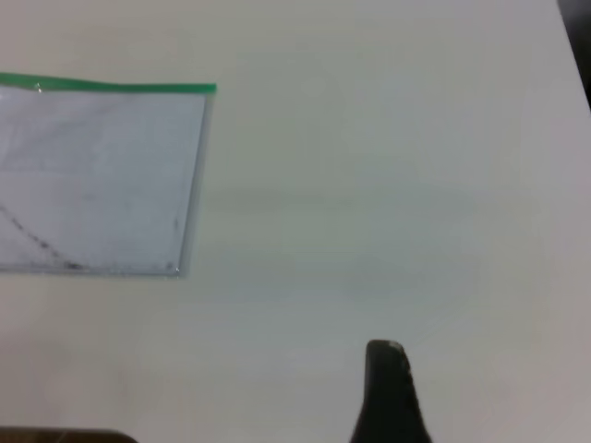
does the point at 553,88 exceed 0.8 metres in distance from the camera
No

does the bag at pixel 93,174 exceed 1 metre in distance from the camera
No

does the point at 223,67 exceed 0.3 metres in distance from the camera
Yes

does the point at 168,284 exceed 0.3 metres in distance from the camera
Yes

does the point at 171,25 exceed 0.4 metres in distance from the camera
Yes

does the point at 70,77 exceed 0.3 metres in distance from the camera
Yes

